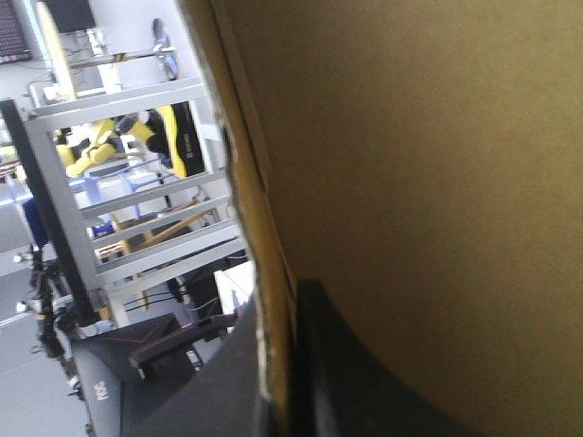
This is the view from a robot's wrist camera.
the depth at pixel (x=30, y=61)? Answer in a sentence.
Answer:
Measured from the camera, pixel (x=30, y=61) is 329.9 centimeters away.
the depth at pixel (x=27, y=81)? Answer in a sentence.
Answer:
Measured from the camera, pixel (x=27, y=81) is 332.3 centimeters away.
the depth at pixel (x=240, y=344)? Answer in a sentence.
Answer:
Measured from the camera, pixel (x=240, y=344) is 8.8 centimeters away.
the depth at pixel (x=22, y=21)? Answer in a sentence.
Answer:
Measured from the camera, pixel (x=22, y=21) is 320.0 centimeters away.
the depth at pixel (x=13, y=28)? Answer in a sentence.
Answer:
Measured from the camera, pixel (x=13, y=28) is 318.1 centimeters away.
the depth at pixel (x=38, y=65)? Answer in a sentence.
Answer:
Measured from the camera, pixel (x=38, y=65) is 333.2 centimeters away.
